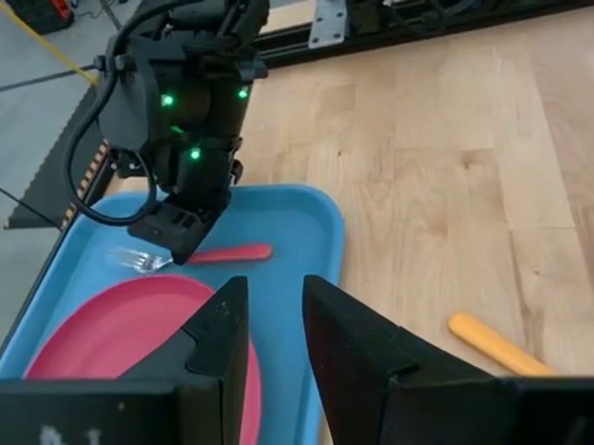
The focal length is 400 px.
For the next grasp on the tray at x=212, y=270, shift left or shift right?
left

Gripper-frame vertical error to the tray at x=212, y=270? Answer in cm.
13.5 centimetres down

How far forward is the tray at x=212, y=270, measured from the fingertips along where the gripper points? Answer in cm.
29.2 centimetres

